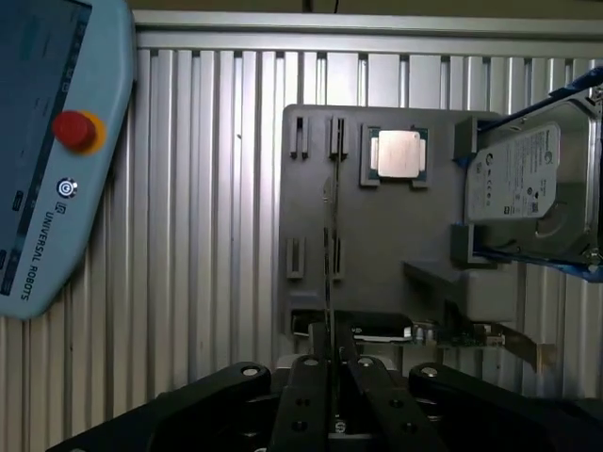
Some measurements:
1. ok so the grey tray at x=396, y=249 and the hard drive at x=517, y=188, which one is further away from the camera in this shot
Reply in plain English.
From the camera's viewpoint, the farther of the grey tray at x=396, y=249 and the hard drive at x=517, y=188 is the grey tray.
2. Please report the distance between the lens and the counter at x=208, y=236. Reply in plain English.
The estimated depth of the counter at x=208, y=236 from the camera is 0.354 m.
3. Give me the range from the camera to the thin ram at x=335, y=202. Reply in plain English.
From the viewpoint of this photo, the thin ram at x=335, y=202 is 0.347 m away.
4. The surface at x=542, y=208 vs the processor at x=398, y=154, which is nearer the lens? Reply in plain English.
Checking the surface at x=542, y=208 against the processor at x=398, y=154, the one with less depth is the surface at x=542, y=208.
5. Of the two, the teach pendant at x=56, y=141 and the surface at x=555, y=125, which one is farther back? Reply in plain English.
Comparing the teach pendant at x=56, y=141 with the surface at x=555, y=125, the object at greater depth is the teach pendant at x=56, y=141.
